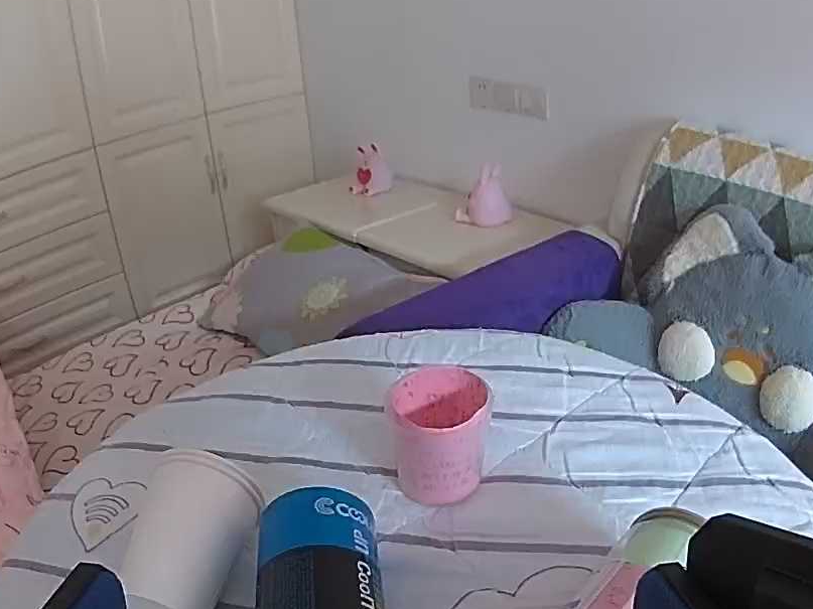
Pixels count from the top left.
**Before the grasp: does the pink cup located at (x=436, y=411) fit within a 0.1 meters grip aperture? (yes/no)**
yes

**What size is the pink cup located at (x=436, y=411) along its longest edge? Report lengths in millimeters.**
roughly 89 millimeters

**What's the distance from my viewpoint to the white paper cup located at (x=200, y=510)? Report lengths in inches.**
roughly 13 inches

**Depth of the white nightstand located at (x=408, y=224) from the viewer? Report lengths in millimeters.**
roughly 1525 millimeters

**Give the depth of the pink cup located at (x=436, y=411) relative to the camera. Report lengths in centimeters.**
roughly 41 centimeters

